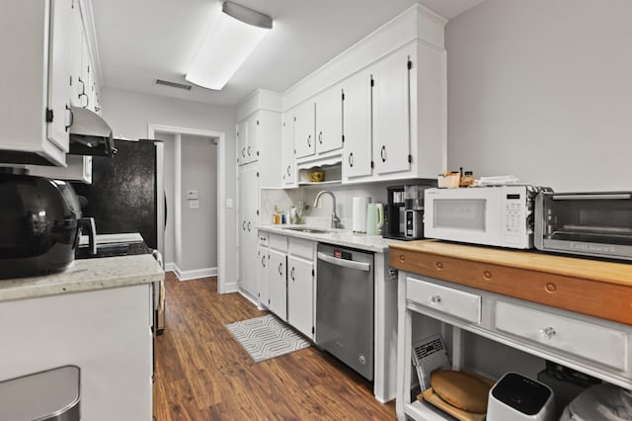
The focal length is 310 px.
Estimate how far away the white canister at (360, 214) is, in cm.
275.0
